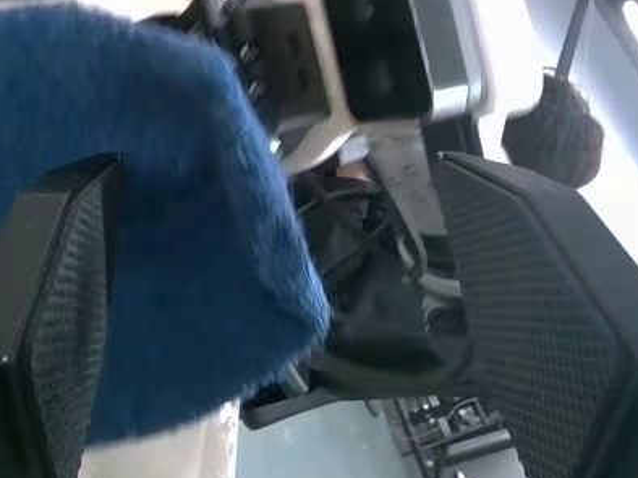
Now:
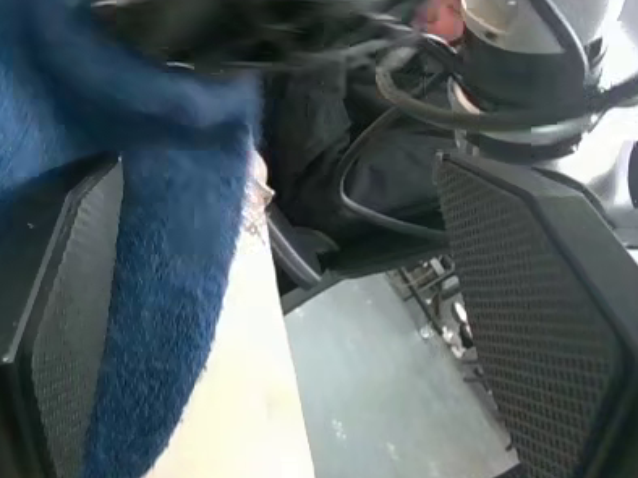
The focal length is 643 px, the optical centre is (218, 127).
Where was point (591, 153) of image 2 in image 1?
hidden
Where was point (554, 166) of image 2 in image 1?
hidden
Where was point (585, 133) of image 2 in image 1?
hidden
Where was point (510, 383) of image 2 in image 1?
on the gripper
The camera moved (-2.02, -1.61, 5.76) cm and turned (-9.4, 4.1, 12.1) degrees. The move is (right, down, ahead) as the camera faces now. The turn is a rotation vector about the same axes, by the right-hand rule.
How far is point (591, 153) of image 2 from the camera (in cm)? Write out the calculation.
In image 1: hidden, so can't triangulate
Depth ≈ 30.5 cm
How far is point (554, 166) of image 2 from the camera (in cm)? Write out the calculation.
In image 1: hidden, so can't triangulate
Depth ≈ 29.1 cm
